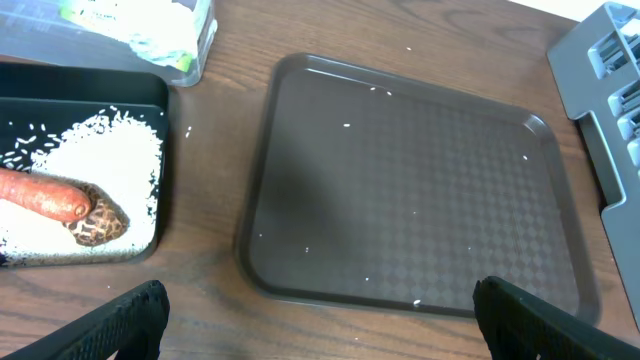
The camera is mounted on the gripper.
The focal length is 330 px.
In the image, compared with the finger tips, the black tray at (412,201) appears higher.
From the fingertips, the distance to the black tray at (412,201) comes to 30 cm.
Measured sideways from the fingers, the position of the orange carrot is 21 cm to the left.
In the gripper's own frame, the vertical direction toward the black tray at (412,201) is down.
